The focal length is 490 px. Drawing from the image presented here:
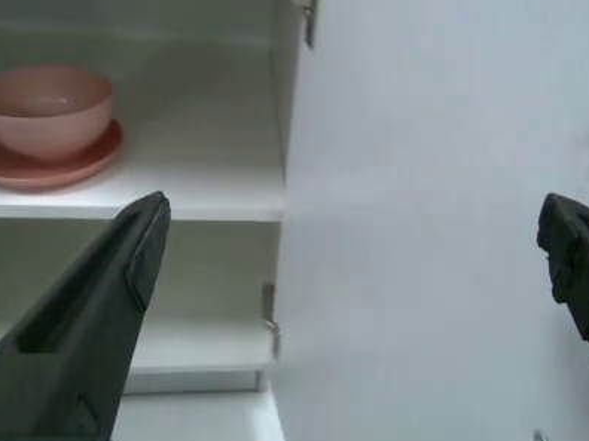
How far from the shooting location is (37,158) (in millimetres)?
527

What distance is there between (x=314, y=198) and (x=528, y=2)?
0.871ft

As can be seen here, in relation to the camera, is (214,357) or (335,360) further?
(214,357)

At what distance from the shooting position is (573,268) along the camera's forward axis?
102 mm

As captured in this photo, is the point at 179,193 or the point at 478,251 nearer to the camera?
the point at 478,251

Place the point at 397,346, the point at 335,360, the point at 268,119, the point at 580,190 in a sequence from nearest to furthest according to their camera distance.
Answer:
1. the point at 580,190
2. the point at 397,346
3. the point at 335,360
4. the point at 268,119

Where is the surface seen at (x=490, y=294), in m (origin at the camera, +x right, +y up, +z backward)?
(0.080, -0.031, -0.194)

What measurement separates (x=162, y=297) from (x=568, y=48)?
658mm

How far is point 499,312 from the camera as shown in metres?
0.19

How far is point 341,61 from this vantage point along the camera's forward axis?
317 mm

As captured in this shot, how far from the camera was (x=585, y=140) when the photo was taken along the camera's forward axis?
139mm

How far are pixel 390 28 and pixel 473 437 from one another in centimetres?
20.4

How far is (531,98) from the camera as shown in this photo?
158 mm

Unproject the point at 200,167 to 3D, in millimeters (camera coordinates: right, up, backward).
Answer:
(-103, 59, -544)

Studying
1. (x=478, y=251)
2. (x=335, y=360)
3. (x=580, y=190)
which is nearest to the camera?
(x=580, y=190)

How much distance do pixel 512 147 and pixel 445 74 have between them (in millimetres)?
52

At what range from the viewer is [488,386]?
7.95 inches

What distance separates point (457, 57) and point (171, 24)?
0.66 meters

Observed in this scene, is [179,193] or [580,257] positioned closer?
[580,257]

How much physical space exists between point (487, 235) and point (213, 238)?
0.64 metres

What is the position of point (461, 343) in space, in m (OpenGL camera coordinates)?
(0.077, -0.057, -0.218)

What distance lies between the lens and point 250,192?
0.53 metres

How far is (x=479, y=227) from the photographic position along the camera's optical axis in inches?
7.67
